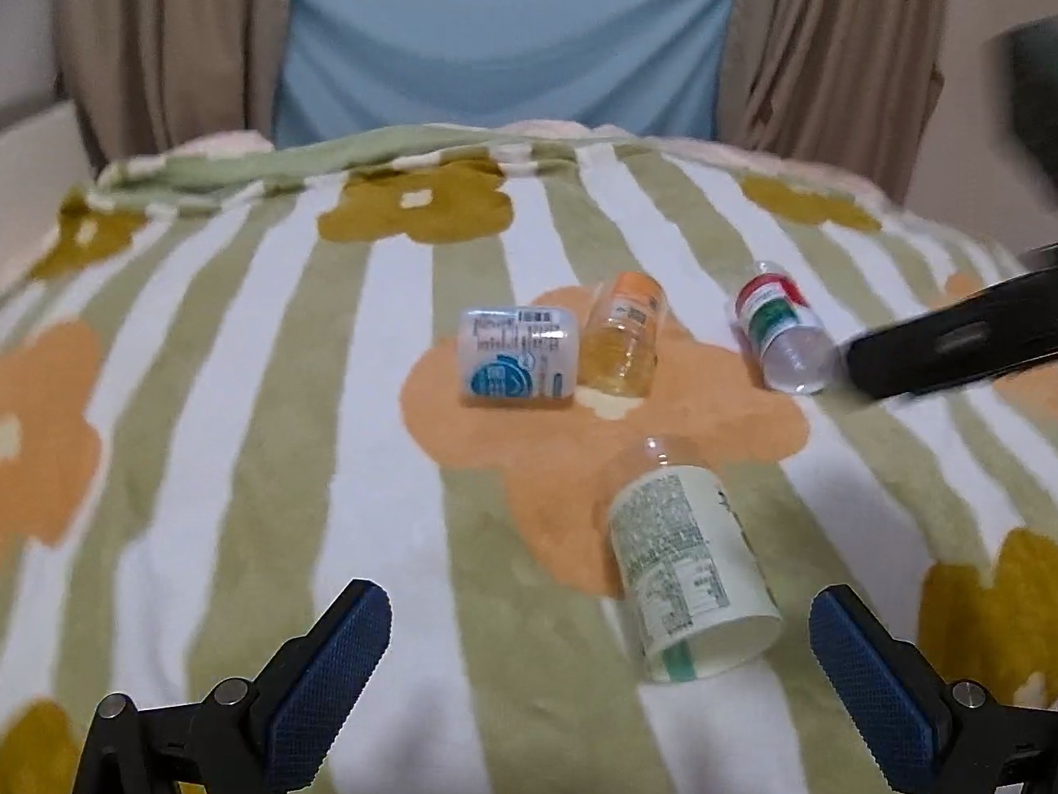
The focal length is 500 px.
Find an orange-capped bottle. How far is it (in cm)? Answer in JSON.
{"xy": [617, 341], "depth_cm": 32.8}
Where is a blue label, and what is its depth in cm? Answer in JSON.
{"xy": [504, 377], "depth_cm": 31.1}
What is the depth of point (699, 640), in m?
0.186
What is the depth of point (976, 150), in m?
0.826
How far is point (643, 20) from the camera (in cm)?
87.7
